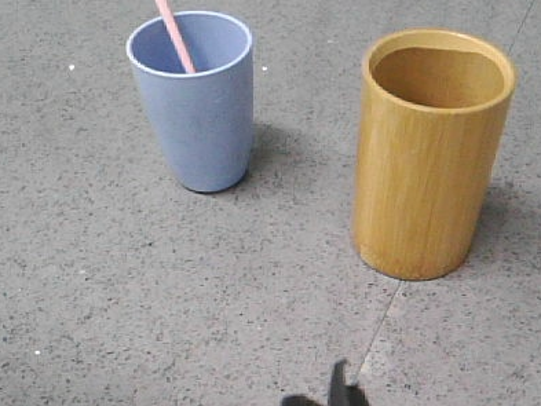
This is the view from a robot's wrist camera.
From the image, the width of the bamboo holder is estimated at 0.076 m.
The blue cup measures 0.069 m across.
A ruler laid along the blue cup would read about 0.118 m.
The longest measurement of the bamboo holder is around 0.148 m.
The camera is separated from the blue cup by 0.422 m.
